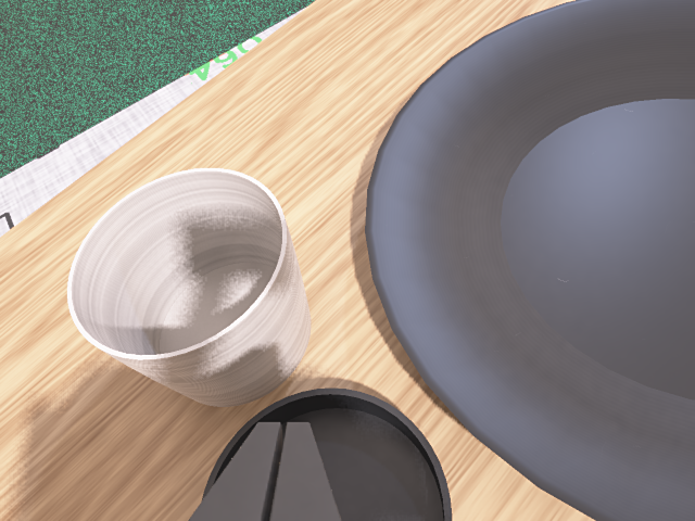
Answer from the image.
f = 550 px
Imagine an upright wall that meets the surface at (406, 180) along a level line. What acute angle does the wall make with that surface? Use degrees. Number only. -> 63
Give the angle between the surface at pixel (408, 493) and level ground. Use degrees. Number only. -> 0
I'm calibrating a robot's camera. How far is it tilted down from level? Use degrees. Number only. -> 55
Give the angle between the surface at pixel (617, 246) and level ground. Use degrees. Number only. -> 0
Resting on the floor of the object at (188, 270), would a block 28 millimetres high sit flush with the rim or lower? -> Yes
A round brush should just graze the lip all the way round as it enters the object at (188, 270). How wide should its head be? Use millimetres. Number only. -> 68
